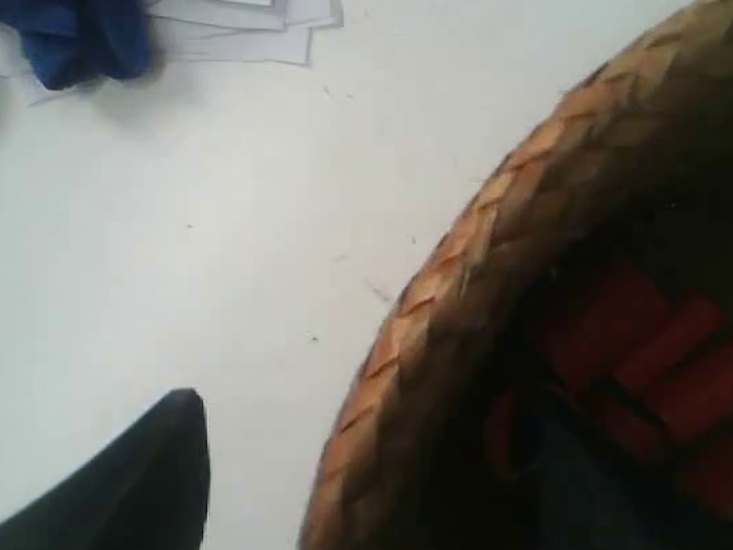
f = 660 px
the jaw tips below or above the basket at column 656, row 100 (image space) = below
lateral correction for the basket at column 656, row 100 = right
